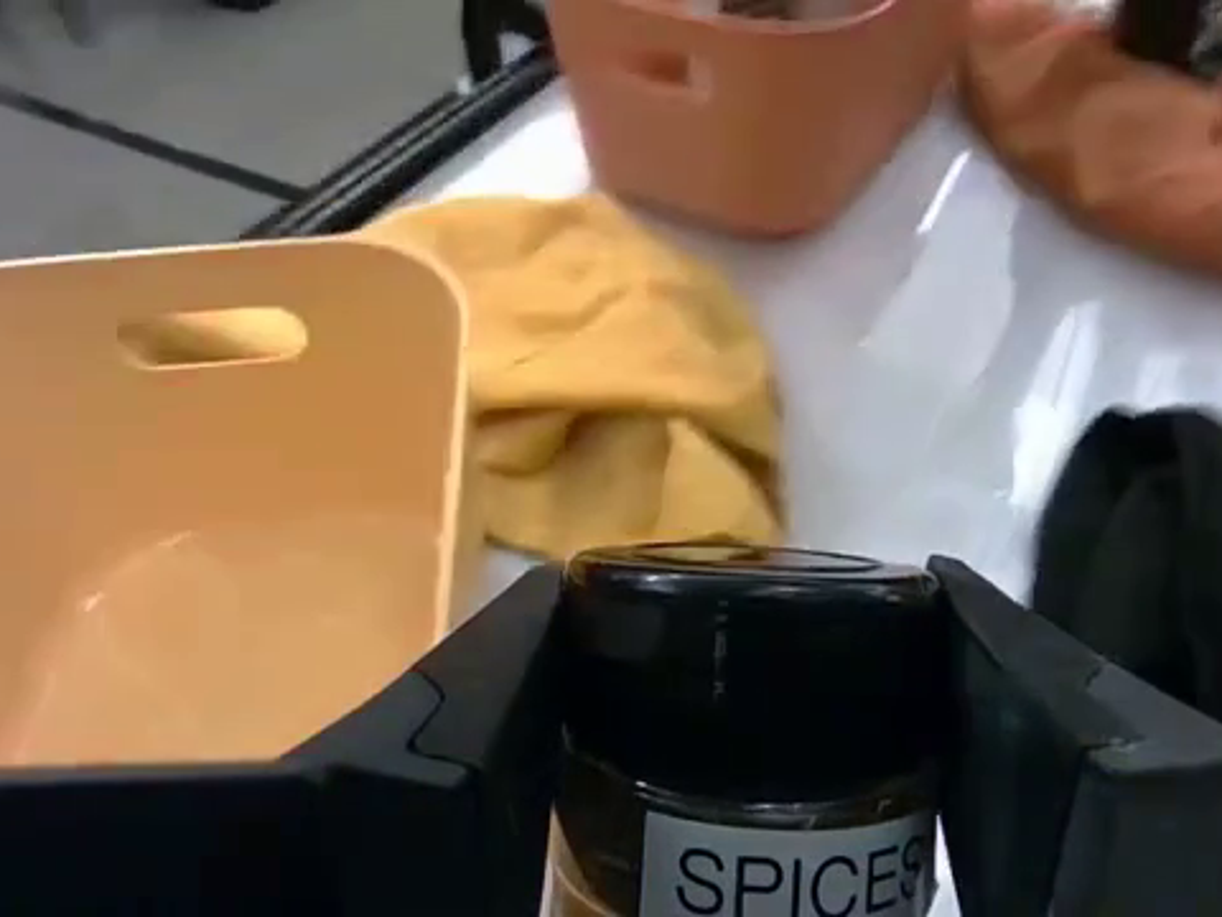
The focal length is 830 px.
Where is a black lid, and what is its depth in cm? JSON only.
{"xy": [757, 653], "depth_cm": 7.7}
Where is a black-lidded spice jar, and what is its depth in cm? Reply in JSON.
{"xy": [757, 704], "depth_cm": 7.7}
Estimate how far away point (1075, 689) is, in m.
0.071
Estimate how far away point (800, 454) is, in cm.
35.0
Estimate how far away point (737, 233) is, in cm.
45.3
